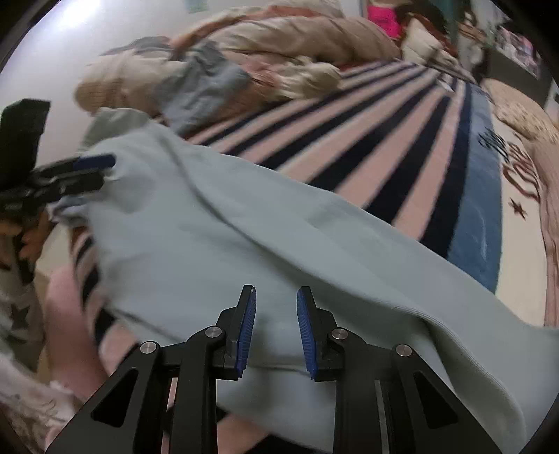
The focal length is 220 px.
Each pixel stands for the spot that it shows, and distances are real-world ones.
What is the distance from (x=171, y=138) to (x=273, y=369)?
34.4 centimetres

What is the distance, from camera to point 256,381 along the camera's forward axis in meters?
0.12

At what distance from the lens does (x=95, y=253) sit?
217mm

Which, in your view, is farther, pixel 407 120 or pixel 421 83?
pixel 421 83

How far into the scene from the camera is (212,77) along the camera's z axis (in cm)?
38.7

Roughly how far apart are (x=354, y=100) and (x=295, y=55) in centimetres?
34.4

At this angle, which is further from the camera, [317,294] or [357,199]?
[357,199]

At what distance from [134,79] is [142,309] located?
2.013 ft

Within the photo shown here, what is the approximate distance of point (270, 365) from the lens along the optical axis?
0.12m

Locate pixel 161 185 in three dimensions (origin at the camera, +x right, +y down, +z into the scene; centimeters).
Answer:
(-14.4, -6.6, 24.2)

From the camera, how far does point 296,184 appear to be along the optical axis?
211mm

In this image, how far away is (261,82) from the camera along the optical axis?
0.32m

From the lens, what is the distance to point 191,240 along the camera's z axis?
188 millimetres

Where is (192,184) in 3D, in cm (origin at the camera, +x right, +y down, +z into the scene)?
(-9.7, -6.2, 23.5)

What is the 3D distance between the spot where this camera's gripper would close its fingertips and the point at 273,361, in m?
0.04

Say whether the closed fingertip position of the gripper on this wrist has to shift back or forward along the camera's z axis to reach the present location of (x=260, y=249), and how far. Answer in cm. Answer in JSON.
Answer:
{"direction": "forward", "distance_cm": 4.1}

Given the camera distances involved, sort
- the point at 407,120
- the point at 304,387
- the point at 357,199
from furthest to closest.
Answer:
the point at 407,120, the point at 357,199, the point at 304,387

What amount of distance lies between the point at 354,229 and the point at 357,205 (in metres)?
0.03

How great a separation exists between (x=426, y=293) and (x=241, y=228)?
16.0 centimetres

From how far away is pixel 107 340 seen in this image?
0.15m

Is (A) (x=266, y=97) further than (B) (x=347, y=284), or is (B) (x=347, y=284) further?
(A) (x=266, y=97)

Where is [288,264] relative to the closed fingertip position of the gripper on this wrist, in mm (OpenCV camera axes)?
(9, -17, 29)

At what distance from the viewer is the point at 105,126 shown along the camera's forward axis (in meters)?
0.24

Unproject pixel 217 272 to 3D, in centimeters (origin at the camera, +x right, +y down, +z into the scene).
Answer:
(-4.5, 2.8, 16.4)

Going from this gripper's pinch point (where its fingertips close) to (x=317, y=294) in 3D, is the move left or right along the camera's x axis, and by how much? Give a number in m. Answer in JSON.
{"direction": "right", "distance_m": 0.029}

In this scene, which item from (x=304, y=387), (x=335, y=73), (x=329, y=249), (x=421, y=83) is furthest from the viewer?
(x=421, y=83)

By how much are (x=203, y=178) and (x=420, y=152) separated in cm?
28.8
